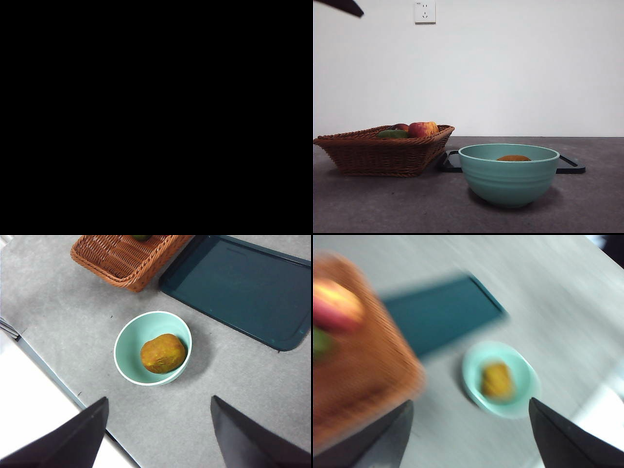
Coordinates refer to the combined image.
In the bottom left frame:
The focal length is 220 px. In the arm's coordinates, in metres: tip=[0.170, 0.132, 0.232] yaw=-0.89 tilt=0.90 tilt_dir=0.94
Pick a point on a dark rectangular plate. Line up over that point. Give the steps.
Dark rectangular plate: at (238, 289)
Going straight down, the gripper lands at: (205, 440)
Offset right in the image ≈ 0.079 m
Offset up in the image ≈ 0.241 m
Image right, in the arm's axes = (cos(yaw), sin(yaw)) = (cos(-0.89), sin(-0.89)) = (0.629, -0.777)
Image up, in the arm's axes = (-sin(yaw), cos(yaw)) = (0.777, 0.629)
Move = offset right * image right + offset up * image up = 0.079 * (0.629, -0.777) + 0.241 * (0.777, 0.629) = (0.237, 0.090) m
Goal = tip + move = (0.170, 0.132) + (0.237, 0.090) = (0.407, 0.222) m
Distance to move = sqrt(0.237^2 + 0.090^2) = 0.254 m
Lined up before the move (within 0.02 m)? 0.254 >= 0.02, so no
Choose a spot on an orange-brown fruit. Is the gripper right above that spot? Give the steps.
Orange-brown fruit: at (163, 354)
Going straight down, the gripper lands at: (205, 440)
Offset right in the image ≈ -0.044 m
Offset up in the image ≈ 0.116 m
Image right, in the arm's axes = (cos(yaw), sin(yaw)) = (cos(-0.89), sin(-0.89)) = (0.629, -0.777)
Image up, in the arm's axes = (-sin(yaw), cos(yaw)) = (0.777, 0.629)
Move = offset right * image right + offset up * image up = -0.044 * (0.629, -0.777) + 0.116 * (0.777, 0.629) = (0.062, 0.107) m
Goal = tip + move = (0.170, 0.132) + (0.062, 0.107) = (0.232, 0.239) m
Distance to move = sqrt(0.062^2 + 0.107^2) = 0.124 m
Lined up (within 0.02 m)? 0.124 >= 0.02, so no
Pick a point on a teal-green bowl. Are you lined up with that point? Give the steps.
Teal-green bowl: at (131, 338)
Going straight down, the gripper lands at: (205, 440)
Offset right in the image ≈ -0.103 m
Offset up in the image ≈ 0.157 m
Image right, in the arm's axes = (cos(yaw), sin(yaw)) = (cos(-0.89), sin(-0.89)) = (0.629, -0.777)
Image up, in the arm's axes = (-sin(yaw), cos(yaw)) = (0.777, 0.629)
Move = offset right * image right + offset up * image up = -0.103 * (0.629, -0.777) + 0.157 * (0.777, 0.629) = (0.057, 0.179) m
Goal = tip + move = (0.170, 0.132) + (0.057, 0.179) = (0.227, 0.311) m
Distance to move = sqrt(0.057^2 + 0.179^2) = 0.188 m
Lined up (within 0.02 m)? 0.188 >= 0.02, so no
